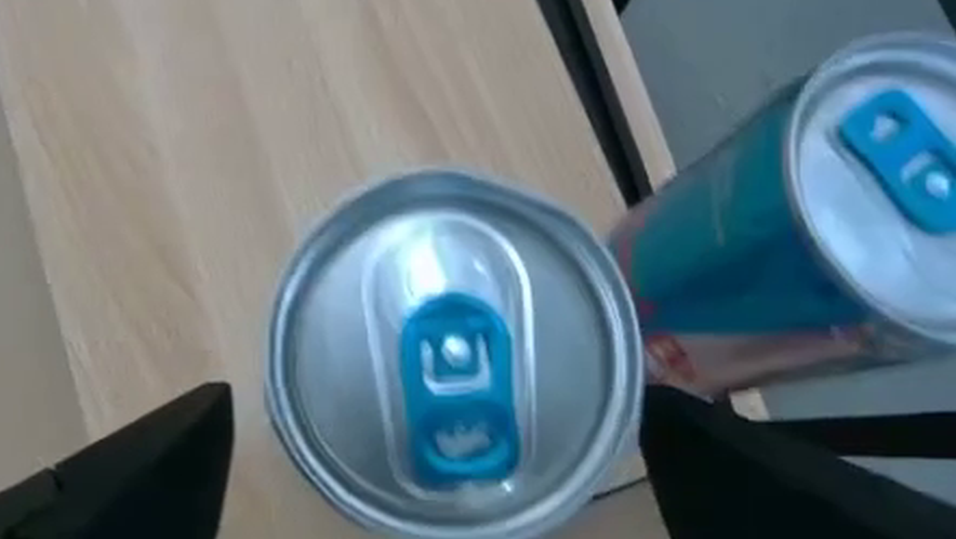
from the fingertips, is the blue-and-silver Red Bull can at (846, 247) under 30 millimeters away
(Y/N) N
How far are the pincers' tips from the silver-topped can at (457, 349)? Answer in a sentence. Distance from the claw tips to the silver-topped can at (457, 349) is estimated at 12 millimeters.
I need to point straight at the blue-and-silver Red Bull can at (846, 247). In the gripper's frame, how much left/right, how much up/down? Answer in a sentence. To line the gripper up with the blue-and-silver Red Bull can at (846, 247) in its own frame, it should move 63 millimeters to the right and 24 millimeters up.
